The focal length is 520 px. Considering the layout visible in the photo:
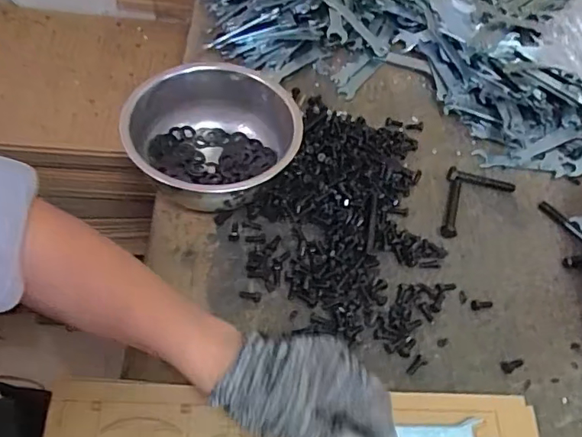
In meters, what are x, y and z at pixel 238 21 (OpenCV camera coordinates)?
(-0.067, -0.251, 0.669)

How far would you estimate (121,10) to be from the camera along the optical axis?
850mm

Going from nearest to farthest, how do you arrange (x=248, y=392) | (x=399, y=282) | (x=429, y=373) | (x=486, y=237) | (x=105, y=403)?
(x=248, y=392) → (x=105, y=403) → (x=429, y=373) → (x=399, y=282) → (x=486, y=237)

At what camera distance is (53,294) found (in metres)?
0.369

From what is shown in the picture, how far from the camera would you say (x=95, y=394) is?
0.404 meters

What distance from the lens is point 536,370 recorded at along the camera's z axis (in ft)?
1.550

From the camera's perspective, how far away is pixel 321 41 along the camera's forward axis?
67.4 cm

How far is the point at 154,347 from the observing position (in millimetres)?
368

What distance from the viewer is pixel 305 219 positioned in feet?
1.742

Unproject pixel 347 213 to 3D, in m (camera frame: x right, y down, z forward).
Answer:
(0.058, -0.005, 0.536)

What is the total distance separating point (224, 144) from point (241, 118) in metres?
0.035

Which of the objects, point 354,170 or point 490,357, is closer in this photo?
point 490,357

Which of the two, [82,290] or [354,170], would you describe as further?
[354,170]

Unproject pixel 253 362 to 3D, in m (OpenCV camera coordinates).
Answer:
(-0.025, 0.095, 0.348)

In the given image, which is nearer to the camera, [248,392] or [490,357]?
[248,392]

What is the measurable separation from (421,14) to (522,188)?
0.918ft

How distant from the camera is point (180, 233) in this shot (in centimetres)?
51.9

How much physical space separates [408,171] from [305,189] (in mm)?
124

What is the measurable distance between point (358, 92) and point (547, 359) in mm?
370

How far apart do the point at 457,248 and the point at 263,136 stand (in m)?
0.240

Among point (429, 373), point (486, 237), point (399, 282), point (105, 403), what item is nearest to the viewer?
point (105, 403)

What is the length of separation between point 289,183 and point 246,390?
0.253 meters

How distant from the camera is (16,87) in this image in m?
0.790
